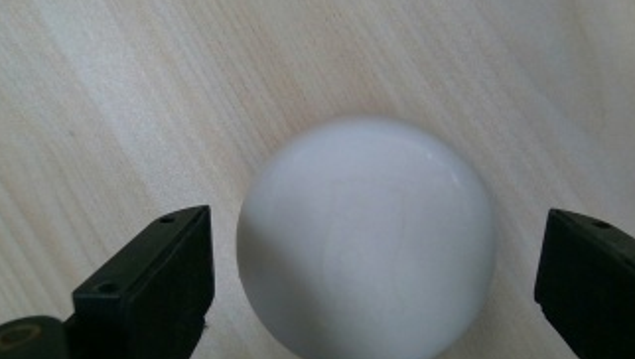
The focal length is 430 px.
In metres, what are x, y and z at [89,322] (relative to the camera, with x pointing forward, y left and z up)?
(0.062, 0.033, -0.021)

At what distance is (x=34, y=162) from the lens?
139 mm

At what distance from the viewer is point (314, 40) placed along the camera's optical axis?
0.134 metres

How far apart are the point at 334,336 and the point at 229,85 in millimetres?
81

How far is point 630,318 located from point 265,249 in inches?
2.90

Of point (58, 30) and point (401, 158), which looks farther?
point (58, 30)

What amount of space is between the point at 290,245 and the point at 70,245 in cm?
8.4

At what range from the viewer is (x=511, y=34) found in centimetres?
13.2

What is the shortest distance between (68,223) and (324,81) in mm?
94

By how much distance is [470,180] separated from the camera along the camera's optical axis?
0.101m

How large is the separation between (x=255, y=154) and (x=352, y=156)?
47mm

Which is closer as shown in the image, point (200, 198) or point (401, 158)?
point (401, 158)

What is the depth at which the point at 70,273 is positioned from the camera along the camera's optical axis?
0.141 metres

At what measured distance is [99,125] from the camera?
138 mm

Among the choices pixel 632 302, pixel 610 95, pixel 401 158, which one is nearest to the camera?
pixel 632 302

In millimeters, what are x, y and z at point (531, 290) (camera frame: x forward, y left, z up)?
(138, -71, -37)

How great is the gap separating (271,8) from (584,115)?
0.341 ft

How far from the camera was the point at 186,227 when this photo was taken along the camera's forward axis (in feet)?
0.273

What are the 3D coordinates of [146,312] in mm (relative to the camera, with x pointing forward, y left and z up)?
(66, 26, -21)

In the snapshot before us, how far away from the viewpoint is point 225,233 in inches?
5.48

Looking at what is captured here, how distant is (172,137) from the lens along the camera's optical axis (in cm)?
13.8

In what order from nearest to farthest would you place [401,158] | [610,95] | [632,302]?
[632,302] → [401,158] → [610,95]

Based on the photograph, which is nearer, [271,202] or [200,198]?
[271,202]
